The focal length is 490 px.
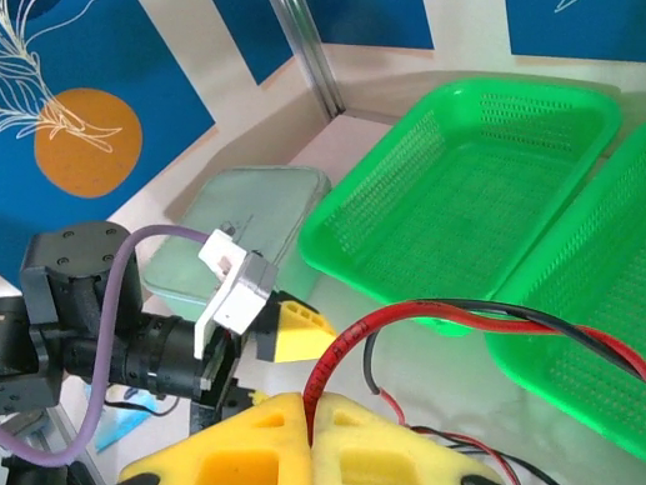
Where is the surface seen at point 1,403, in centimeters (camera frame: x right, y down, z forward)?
(-21.9, 11.0, 32.4)

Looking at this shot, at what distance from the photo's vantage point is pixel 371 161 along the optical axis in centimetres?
67.6

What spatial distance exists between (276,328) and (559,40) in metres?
0.50

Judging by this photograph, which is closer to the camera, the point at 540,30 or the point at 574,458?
the point at 574,458

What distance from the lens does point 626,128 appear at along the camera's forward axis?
627mm

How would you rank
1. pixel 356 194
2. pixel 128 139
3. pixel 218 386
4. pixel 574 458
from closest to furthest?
1. pixel 218 386
2. pixel 574 458
3. pixel 356 194
4. pixel 128 139

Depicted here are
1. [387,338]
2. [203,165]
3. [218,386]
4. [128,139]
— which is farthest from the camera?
[203,165]

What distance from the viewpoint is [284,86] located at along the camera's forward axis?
3.055ft

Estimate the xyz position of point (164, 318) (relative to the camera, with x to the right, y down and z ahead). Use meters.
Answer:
(-0.120, 0.057, 0.365)

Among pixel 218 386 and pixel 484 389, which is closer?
pixel 218 386

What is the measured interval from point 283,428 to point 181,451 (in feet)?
0.05

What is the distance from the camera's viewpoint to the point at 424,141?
0.73 metres

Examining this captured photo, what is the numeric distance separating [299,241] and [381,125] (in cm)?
37.2

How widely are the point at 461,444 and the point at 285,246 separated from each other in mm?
309

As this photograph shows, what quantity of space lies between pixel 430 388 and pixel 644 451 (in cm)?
21.6

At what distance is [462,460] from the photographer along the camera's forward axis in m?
0.07

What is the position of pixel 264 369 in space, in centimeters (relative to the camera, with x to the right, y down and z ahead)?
(-7.6, 16.3, 62.9)

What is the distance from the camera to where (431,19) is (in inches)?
27.98

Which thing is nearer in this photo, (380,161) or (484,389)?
(484,389)

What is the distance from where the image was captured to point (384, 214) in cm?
70.7

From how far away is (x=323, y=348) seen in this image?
412 millimetres

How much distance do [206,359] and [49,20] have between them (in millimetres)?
559

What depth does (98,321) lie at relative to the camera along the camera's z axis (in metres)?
0.32
